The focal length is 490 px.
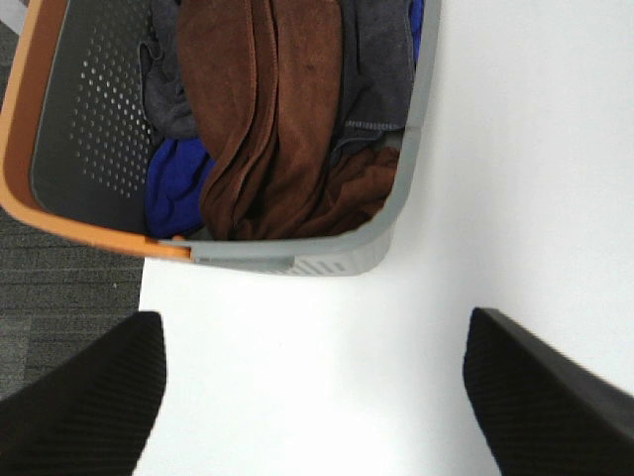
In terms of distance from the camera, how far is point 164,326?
0.479 metres

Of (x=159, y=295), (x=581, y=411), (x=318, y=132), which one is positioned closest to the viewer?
(x=581, y=411)

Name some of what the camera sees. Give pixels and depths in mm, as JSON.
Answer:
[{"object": "grey basket", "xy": [396, 188], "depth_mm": 270}]

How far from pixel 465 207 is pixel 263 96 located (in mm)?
209

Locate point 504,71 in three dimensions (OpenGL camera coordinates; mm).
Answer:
(184, 140, -479)

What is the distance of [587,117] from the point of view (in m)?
0.453

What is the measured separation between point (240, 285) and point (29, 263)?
49.04 inches

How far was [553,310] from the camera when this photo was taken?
1.374ft

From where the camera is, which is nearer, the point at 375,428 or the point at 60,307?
the point at 375,428

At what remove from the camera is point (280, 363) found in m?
0.450

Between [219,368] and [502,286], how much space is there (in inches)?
10.56

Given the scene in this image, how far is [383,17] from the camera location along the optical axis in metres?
0.425

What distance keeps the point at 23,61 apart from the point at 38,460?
1.198 ft

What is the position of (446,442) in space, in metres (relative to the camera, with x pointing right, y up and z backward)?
(0.108, -0.187, -0.408)

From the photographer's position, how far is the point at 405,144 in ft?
0.923

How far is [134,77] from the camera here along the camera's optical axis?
0.467m

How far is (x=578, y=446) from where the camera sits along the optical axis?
0.249 ft

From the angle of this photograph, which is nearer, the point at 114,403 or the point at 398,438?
the point at 114,403
